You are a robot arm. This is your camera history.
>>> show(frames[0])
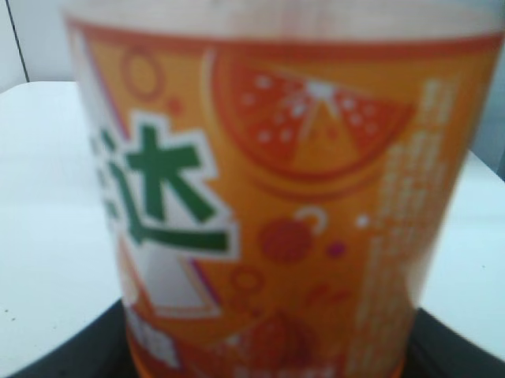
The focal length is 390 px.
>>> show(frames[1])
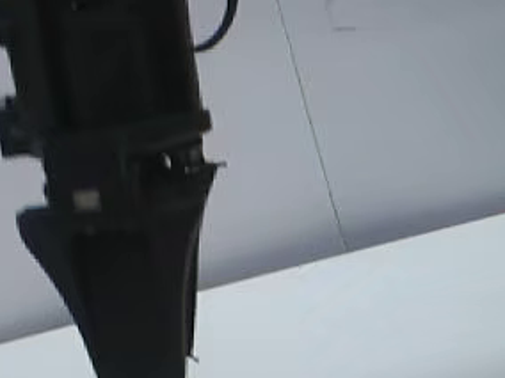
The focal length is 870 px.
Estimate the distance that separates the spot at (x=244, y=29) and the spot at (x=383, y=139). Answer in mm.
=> 134
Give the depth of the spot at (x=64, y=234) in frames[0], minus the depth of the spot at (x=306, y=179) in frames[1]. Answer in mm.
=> -401
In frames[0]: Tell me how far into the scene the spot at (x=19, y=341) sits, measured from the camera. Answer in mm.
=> 194
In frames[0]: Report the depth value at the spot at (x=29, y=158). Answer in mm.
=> 372
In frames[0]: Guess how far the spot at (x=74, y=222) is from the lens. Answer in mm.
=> 283
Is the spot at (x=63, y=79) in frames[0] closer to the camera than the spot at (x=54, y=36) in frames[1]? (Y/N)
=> N
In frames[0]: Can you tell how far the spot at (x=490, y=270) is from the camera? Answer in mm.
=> 244
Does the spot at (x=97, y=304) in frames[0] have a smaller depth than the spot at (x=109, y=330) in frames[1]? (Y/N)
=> Y
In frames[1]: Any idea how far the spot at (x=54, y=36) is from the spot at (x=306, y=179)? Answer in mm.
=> 445
